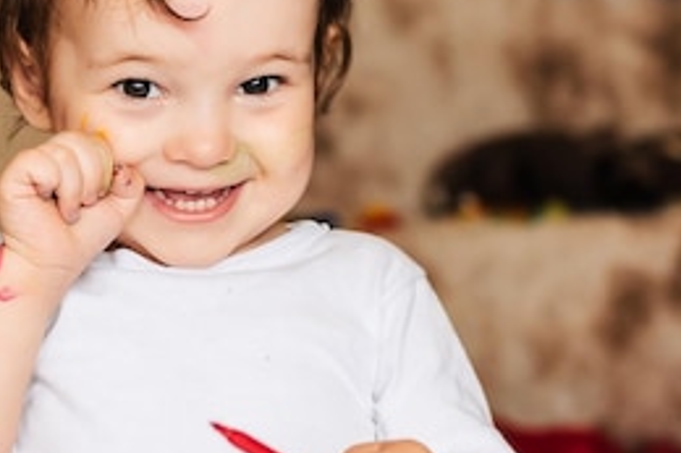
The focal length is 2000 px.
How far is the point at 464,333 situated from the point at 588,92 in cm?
61

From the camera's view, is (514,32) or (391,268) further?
(514,32)

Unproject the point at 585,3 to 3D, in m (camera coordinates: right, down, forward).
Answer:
(0.42, -0.39, 3.52)

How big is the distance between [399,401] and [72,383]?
185 millimetres

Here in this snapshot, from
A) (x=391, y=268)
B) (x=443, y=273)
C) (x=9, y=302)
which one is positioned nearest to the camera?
(x=9, y=302)

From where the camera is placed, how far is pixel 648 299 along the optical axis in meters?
3.11

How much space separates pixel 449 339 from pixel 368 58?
2.38 m

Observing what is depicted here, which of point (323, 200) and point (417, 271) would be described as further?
point (323, 200)

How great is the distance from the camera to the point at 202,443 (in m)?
1.09

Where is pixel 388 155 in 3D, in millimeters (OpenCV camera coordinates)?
(85, -124, 3533)

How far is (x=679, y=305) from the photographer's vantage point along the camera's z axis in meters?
3.11

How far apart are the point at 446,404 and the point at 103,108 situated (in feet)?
0.84

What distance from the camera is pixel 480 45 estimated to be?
3542mm

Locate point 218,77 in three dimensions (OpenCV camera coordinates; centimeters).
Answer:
(-6, -8, 105)

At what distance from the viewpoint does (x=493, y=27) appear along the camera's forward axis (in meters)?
3.54

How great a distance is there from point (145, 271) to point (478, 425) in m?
0.21

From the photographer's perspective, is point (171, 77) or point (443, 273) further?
point (443, 273)

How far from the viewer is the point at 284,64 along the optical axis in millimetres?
1074

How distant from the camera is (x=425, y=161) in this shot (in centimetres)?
355

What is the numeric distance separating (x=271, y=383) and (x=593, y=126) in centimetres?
248

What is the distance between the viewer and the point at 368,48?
11.6 ft

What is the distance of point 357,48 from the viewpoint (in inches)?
139

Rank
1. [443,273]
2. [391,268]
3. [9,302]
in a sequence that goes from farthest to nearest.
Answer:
[443,273]
[391,268]
[9,302]
